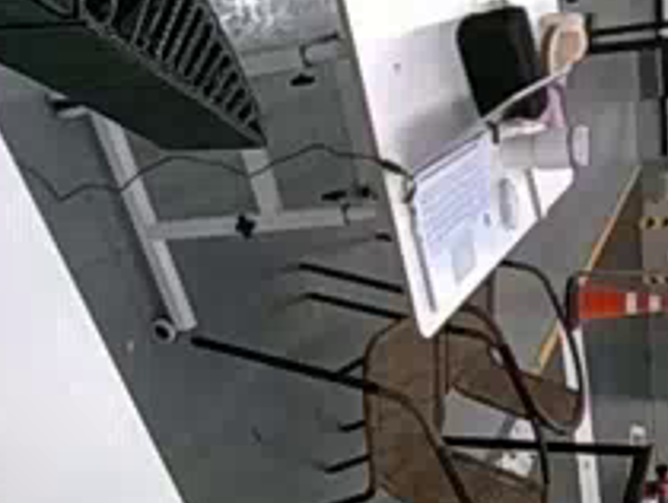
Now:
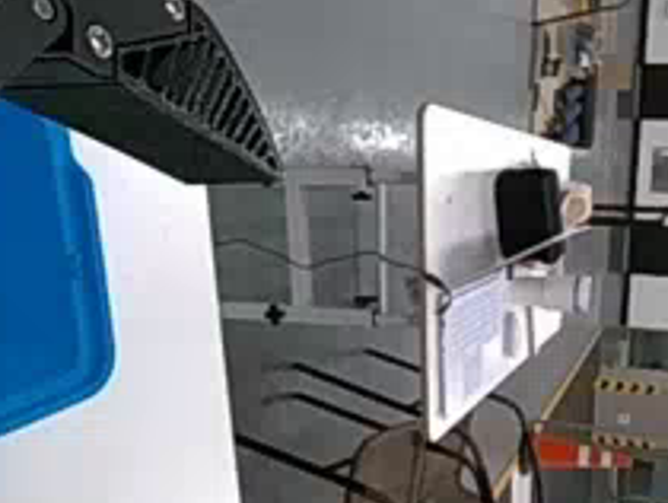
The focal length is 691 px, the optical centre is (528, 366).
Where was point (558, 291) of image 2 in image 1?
[548, 149]
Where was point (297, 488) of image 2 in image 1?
[331, 386]
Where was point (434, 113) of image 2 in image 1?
out of view
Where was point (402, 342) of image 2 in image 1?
hidden
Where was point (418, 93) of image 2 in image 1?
out of view
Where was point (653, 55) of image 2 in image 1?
out of view
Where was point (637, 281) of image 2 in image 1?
out of view
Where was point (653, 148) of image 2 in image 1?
out of view
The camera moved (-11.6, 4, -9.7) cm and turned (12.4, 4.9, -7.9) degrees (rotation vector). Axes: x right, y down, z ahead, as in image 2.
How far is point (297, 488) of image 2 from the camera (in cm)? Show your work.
Match in image 1: (331, 386)
Lens distortion: small
With the camera's turn undone = (331, 386) rotated by (-12.4, -4.9, 7.9) degrees = (248, 508)
Parallax in x = 248 - 297 = -49 px
Pixels from centre = 248 - 528 = -280 px
Depth = (focal length · move right - pixels from centre · move ahead) / parallax = (691 · (-11.6) - (-280) · (-9.7)) / (-49) = (-8015.6 - 2716) / (-49) = -10731.6 / (-49) = 219.0 cm
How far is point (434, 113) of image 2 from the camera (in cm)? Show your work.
Match in image 1: out of view, so can't triangulate
Depth ≈ 115.9 cm
